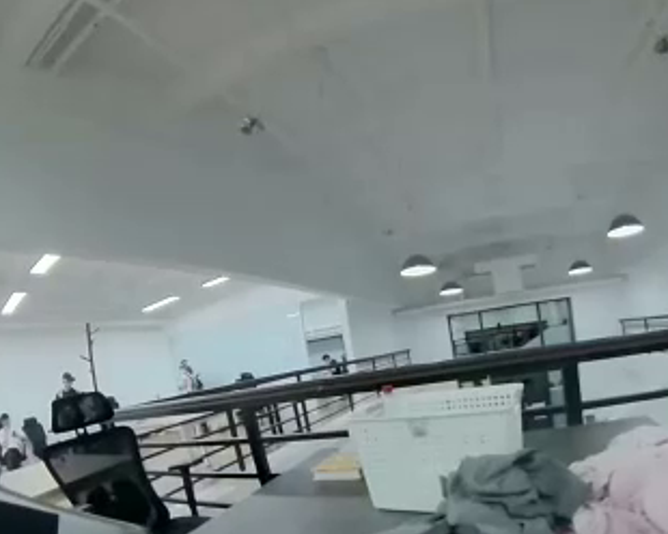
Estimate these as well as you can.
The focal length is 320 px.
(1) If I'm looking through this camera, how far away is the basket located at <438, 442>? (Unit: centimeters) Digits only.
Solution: 51
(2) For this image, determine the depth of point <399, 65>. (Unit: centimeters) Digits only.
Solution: 305
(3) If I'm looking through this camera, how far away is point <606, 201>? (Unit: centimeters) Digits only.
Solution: 397
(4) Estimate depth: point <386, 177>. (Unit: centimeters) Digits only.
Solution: 451
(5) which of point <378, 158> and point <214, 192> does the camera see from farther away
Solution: point <378, 158>
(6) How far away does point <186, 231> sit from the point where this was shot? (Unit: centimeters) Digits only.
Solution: 322
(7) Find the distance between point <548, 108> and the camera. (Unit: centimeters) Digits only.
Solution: 310
